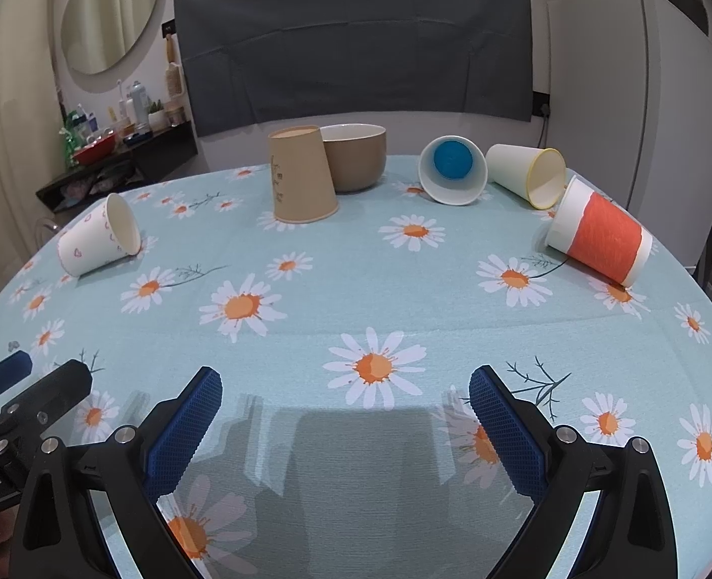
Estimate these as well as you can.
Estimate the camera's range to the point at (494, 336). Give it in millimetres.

It's roughly 175 millimetres from the lens.

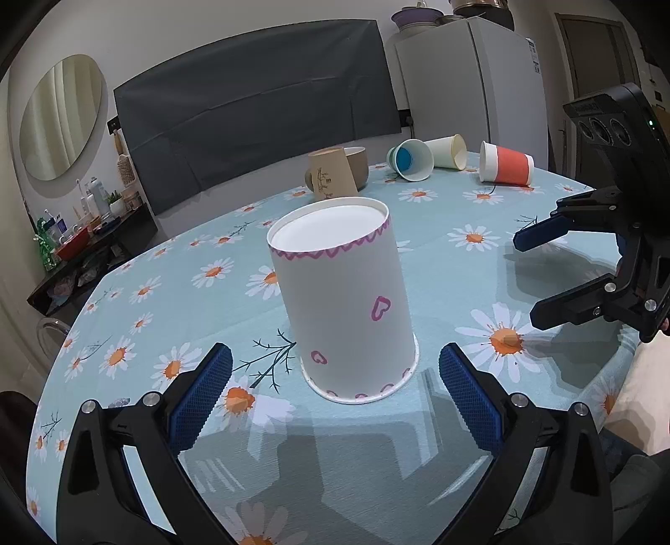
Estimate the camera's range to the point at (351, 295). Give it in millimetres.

It's roughly 98 millimetres from the lens.

